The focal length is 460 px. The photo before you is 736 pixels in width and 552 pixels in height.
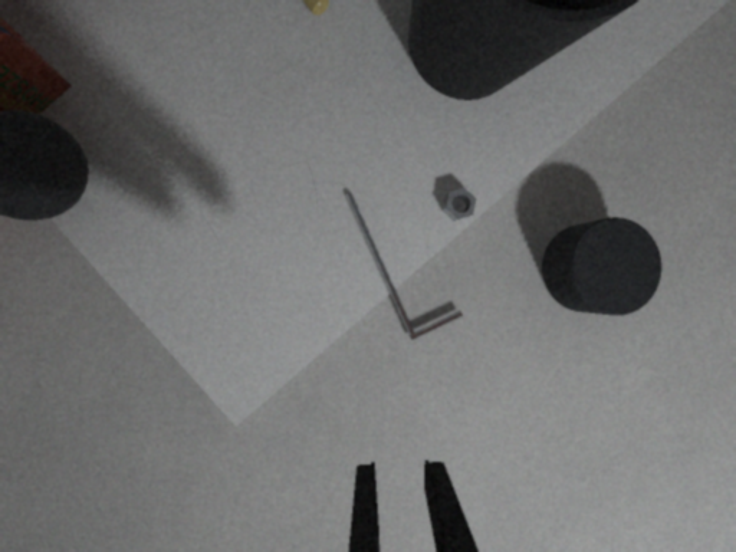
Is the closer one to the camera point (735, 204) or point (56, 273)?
point (56, 273)

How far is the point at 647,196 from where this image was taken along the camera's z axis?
224mm

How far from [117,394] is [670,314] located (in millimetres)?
259

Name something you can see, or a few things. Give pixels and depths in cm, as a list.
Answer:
- hex key [390, 282]: 20.3 cm
- nut [465, 197]: 20.6 cm
- ball [39, 167]: 15.7 cm
- cylinder [603, 266]: 19.3 cm

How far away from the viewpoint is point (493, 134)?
213 mm

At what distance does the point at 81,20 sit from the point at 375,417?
0.212 metres

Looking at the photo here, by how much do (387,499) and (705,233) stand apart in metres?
0.202

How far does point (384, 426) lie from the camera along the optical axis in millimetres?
207

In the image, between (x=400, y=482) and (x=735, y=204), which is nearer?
(x=400, y=482)

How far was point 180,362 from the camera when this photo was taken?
0.194 metres

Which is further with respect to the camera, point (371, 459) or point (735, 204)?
point (735, 204)

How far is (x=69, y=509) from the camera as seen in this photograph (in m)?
0.190

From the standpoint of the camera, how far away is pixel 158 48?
196 mm

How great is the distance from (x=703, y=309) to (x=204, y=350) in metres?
0.239

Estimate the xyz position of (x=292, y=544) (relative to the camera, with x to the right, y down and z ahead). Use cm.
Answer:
(-3.3, 11.8, 20.1)

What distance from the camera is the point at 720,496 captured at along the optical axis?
8.90 inches

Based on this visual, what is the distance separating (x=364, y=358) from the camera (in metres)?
0.206

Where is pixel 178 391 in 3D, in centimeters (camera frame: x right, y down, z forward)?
(-8.1, 5.0, 19.6)
